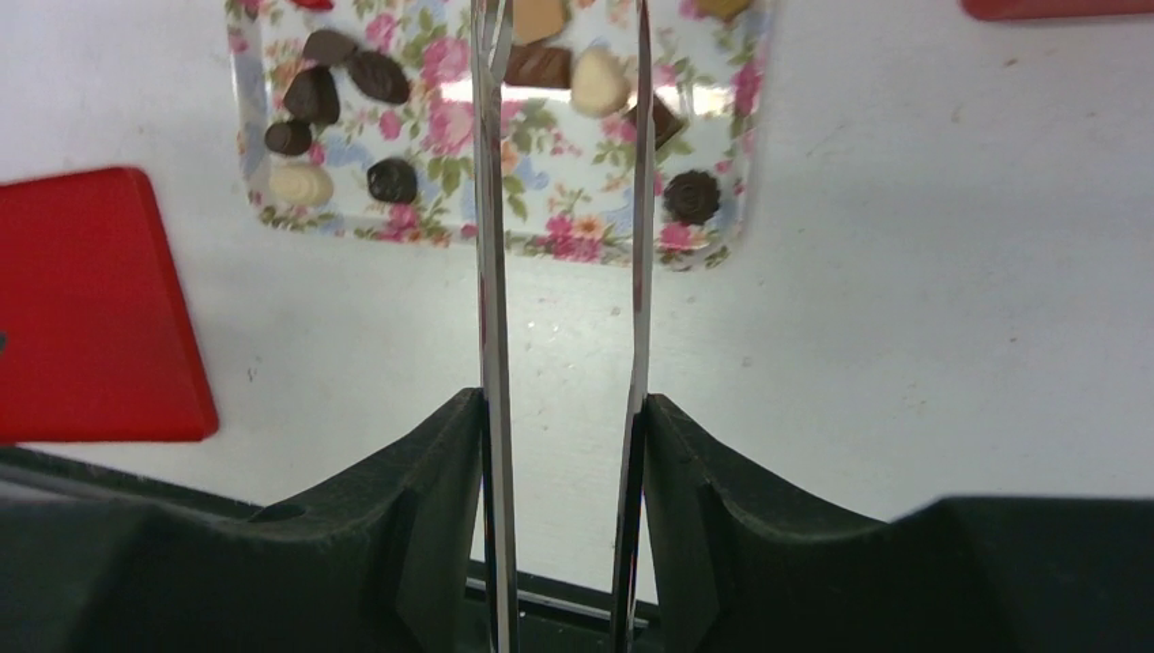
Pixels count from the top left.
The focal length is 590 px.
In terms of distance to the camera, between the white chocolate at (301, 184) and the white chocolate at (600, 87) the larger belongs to the white chocolate at (301, 184).
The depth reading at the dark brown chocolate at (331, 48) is 32.3 centimeters.
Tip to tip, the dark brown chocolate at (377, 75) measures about 3.4 centimeters.
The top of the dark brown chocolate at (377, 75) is 1.9 centimeters above the work surface.
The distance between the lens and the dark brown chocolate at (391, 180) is 33.4 centimeters.
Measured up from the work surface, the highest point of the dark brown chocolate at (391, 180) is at 1.8 centimeters.
